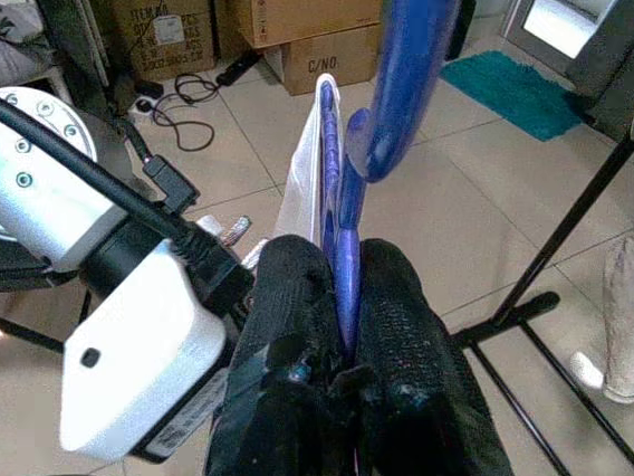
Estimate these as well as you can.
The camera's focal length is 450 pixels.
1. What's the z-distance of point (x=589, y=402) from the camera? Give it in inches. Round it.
I'd say 35 in.
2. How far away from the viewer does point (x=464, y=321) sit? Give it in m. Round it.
It's about 0.97 m away.
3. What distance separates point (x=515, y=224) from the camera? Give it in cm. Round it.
Its depth is about 114 cm.
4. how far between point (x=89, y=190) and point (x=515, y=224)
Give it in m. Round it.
It's about 1.13 m.
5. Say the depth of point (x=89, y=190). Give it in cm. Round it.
It's 17 cm away.
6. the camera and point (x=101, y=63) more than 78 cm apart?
yes
